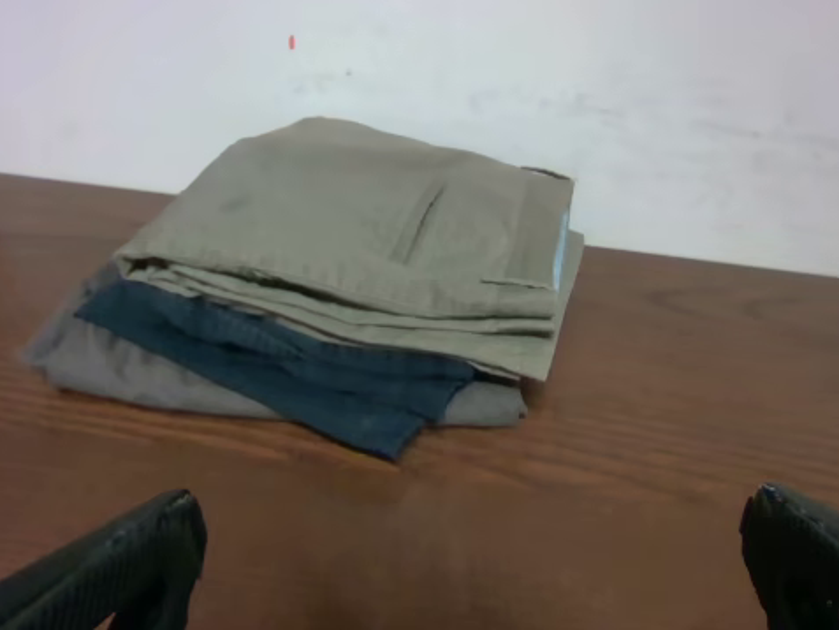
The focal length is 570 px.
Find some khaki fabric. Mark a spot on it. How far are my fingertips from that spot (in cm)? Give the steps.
Where the fingertips would meet: at (469, 517), depth: about 9.5 cm
Khaki fabric: at (352, 224), depth: about 40.7 cm
Forward = object depth - fingertip depth = 40.7 - 9.5 = 31.2 cm
Right of the fingertips: about -8.7 cm
Down from the fingertips: about -9.8 cm
Straight-line distance = sqrt(forward^2 + right^2 + down^2) = sqrt(31.2^2 + (-8.7)^2 + (-9.8)^2) = 33.8 cm
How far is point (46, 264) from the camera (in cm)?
45.8
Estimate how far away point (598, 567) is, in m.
0.283
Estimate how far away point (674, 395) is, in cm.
41.2
